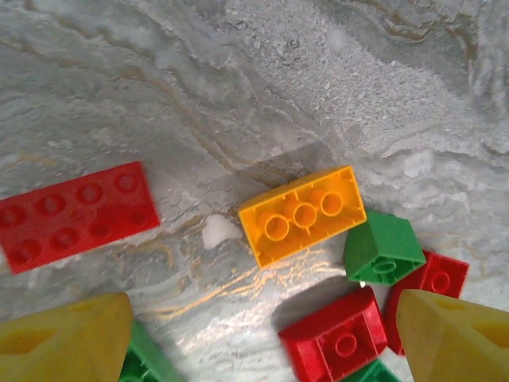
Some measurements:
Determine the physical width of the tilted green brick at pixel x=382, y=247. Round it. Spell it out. Four centimetres.
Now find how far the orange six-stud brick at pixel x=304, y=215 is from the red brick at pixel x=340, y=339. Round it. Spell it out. Seven centimetres.
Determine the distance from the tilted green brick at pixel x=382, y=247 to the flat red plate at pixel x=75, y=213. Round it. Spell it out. Fifteen centimetres.
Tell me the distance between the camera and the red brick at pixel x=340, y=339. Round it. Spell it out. Seventeen centimetres.
